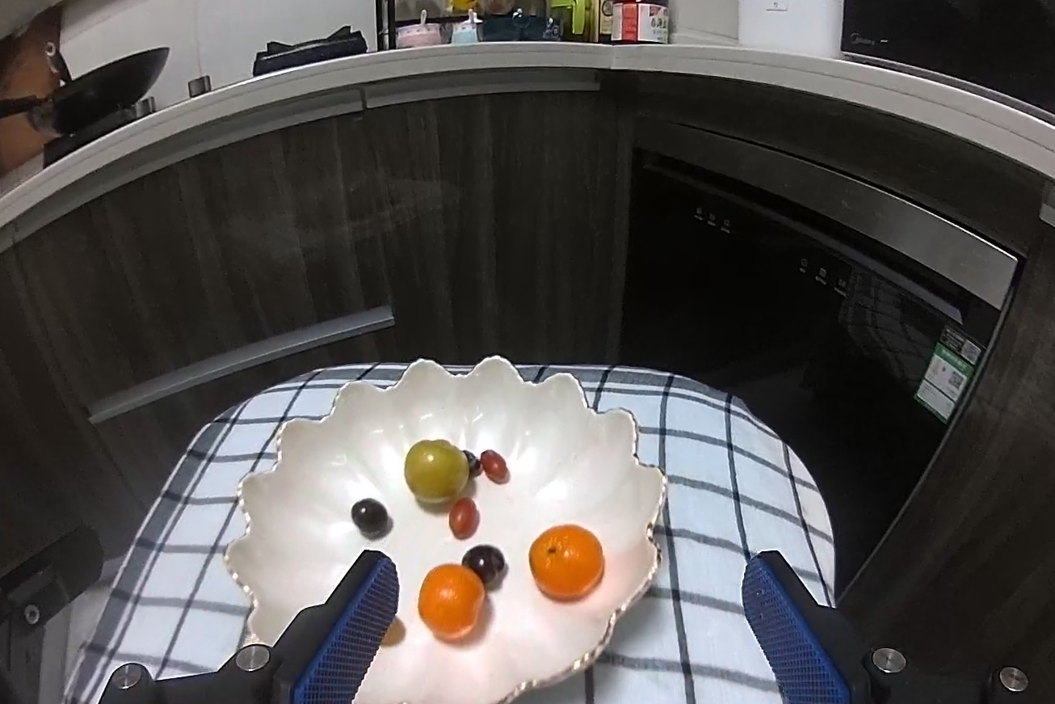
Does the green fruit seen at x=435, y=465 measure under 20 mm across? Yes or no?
no
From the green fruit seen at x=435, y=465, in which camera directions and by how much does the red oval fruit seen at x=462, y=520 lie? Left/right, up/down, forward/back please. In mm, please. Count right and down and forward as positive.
(19, 38, 0)
